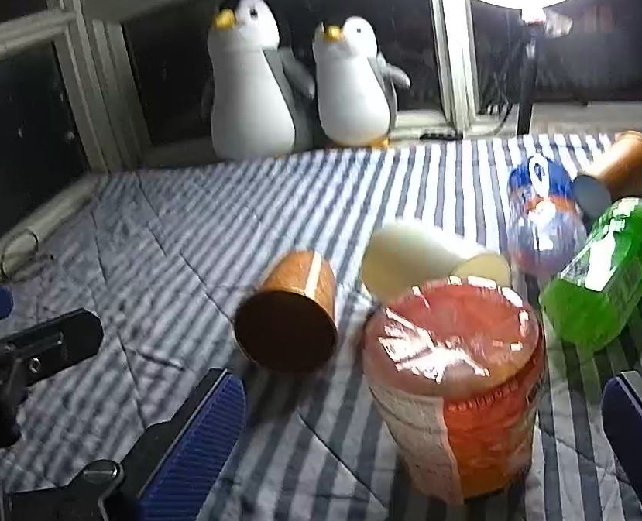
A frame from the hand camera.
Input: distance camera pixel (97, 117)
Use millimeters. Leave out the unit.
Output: 920
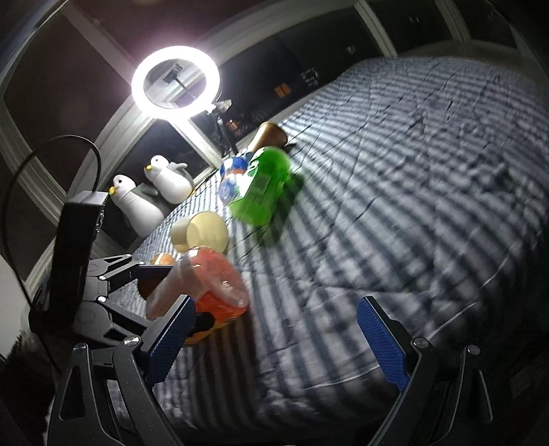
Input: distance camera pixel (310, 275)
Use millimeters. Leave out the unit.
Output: 200
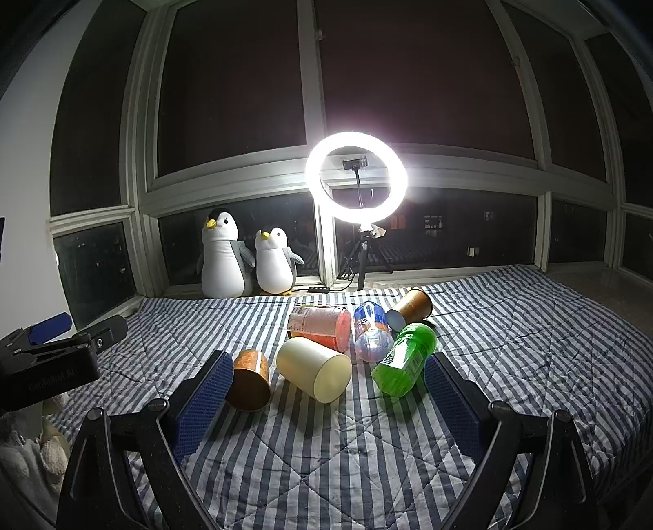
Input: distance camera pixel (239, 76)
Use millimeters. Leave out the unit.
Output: 622
